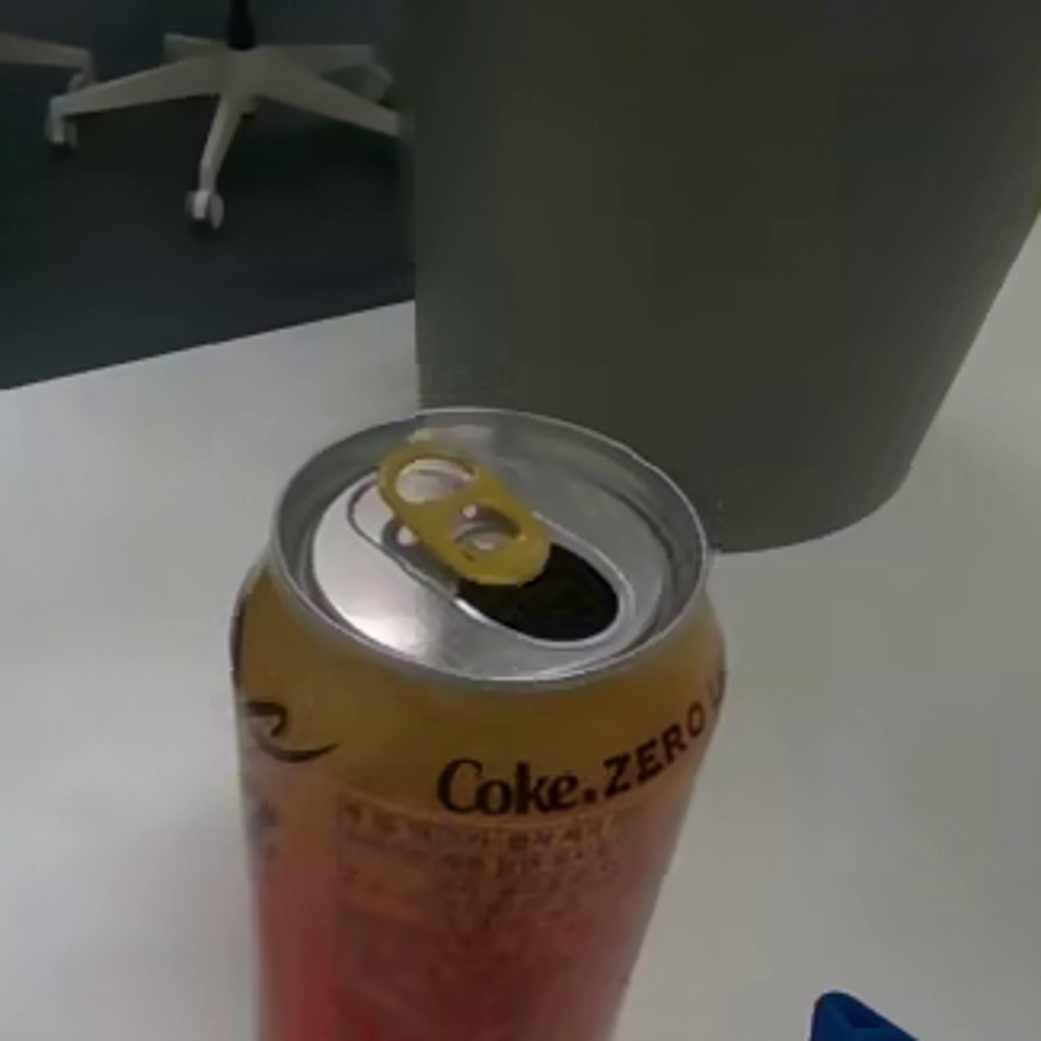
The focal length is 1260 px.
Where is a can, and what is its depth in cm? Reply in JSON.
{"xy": [477, 723], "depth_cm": 14.0}
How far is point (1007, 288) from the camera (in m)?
0.472
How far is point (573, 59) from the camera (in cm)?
26.7
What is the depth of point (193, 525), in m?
0.357
